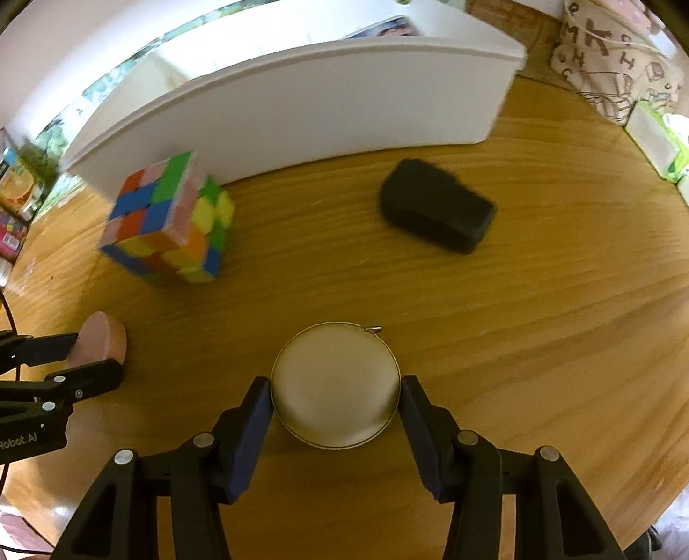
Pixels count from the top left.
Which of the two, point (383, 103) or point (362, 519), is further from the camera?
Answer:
point (383, 103)
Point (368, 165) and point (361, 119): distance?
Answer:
about 34 mm
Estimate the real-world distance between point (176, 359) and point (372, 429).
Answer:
about 112 mm
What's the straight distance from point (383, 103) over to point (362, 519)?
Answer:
about 212 mm
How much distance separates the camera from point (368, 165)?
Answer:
about 179 mm
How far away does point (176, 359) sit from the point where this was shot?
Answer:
about 137 mm
